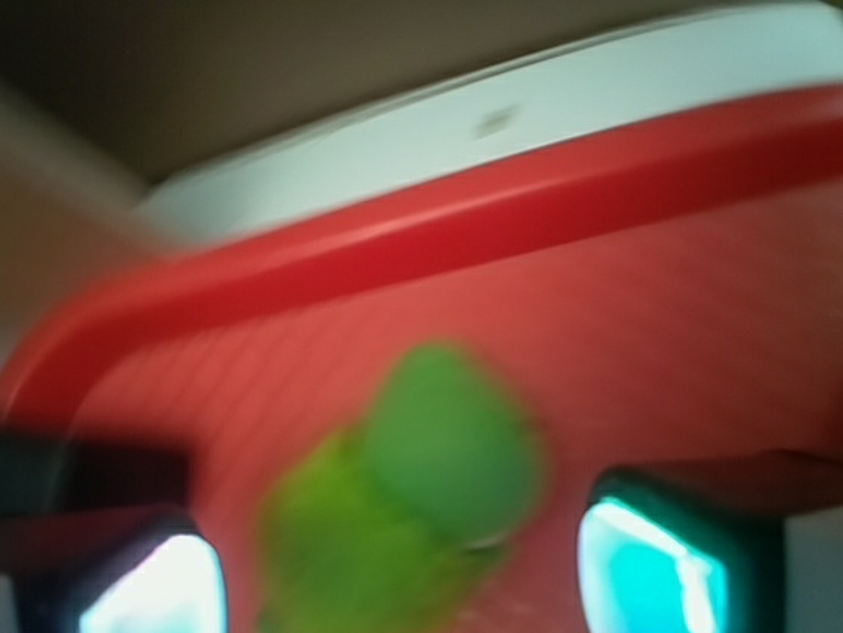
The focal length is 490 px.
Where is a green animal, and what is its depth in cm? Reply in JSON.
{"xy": [403, 500], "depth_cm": 11.3}
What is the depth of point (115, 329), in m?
0.12
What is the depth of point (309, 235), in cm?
10.8
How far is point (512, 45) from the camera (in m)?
0.13
